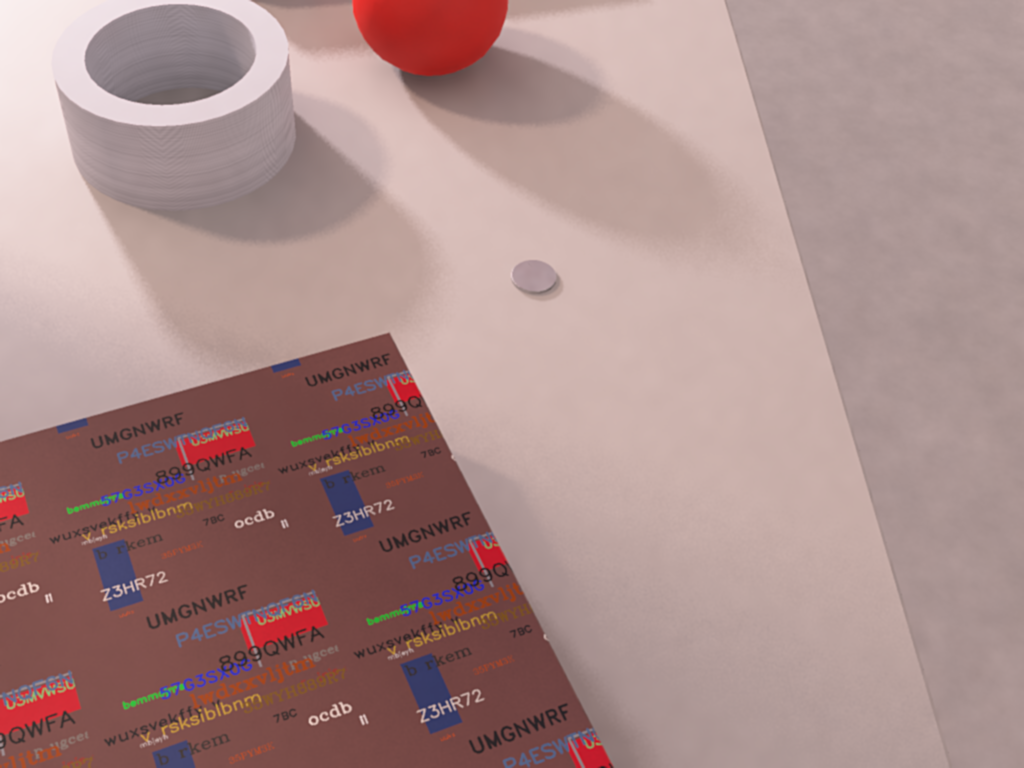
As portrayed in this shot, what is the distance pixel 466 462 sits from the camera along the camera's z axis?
1.807 feet

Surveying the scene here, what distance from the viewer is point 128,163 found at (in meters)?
0.62

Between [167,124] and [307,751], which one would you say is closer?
[307,751]

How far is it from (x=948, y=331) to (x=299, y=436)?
1.43m

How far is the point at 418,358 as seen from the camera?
58.6cm

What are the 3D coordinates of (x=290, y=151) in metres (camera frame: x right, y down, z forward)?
(-0.104, -0.109, 0.666)

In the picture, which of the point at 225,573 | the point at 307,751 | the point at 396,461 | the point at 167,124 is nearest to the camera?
the point at 307,751

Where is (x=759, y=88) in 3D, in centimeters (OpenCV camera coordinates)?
(36.4, -43.4, 208.1)

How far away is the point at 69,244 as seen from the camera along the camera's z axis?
24.43 inches

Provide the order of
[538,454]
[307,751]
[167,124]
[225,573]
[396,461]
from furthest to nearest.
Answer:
[167,124]
[538,454]
[396,461]
[225,573]
[307,751]

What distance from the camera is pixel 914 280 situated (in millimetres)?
1827

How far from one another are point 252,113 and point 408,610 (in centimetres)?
27.1

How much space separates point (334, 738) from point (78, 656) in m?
0.08

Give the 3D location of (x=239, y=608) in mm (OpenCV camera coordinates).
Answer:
(-85, 70, 441)

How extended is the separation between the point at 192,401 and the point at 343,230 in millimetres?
162

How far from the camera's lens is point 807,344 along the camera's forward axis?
0.60 meters

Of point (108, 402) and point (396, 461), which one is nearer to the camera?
point (396, 461)

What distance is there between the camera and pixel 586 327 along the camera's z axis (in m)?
0.60

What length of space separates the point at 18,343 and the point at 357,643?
9.21 inches

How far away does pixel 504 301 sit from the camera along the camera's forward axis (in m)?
0.61

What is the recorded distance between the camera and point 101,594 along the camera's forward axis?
44.2 cm

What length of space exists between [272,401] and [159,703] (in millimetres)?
120
